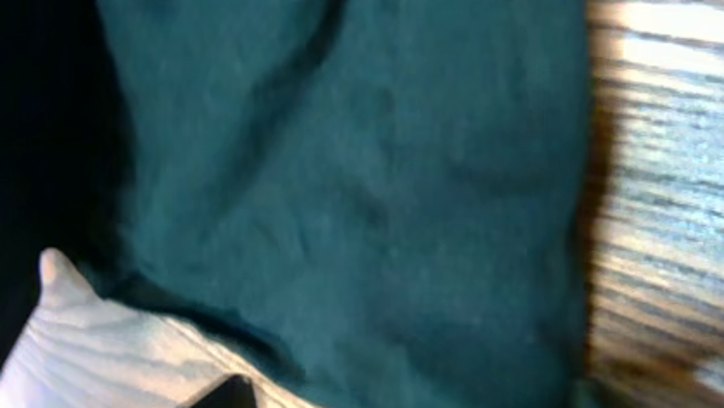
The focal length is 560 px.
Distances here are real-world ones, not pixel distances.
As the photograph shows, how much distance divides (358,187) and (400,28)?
3.4 centimetres

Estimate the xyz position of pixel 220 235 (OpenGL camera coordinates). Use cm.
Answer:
(-3.8, -0.9, -15.8)

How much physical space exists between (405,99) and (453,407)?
0.203ft

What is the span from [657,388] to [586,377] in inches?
0.48

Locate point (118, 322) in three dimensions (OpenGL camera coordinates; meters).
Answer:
(-0.094, -0.046, -0.228)

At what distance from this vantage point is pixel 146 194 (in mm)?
174

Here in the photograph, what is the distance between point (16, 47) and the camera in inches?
6.16

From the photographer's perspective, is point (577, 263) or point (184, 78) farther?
point (184, 78)

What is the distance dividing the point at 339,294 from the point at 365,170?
0.032m

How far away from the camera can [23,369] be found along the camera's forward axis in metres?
0.312

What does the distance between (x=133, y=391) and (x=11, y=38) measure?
13.9cm

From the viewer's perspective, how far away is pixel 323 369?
140 mm

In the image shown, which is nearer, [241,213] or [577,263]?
[577,263]

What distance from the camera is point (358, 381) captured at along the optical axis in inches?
5.18

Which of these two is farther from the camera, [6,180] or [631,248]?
[6,180]

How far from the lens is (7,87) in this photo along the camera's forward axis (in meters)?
0.158

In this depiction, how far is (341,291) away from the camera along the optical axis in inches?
5.12

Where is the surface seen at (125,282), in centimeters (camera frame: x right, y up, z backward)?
(-8.1, -2.7, -20.2)

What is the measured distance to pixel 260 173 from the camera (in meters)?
0.142

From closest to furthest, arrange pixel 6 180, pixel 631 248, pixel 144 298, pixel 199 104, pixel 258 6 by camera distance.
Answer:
pixel 631 248 → pixel 258 6 → pixel 199 104 → pixel 6 180 → pixel 144 298

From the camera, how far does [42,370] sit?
29.3 centimetres

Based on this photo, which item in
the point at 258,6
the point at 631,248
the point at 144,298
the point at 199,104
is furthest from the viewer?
the point at 144,298

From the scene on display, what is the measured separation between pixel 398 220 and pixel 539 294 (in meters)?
0.032
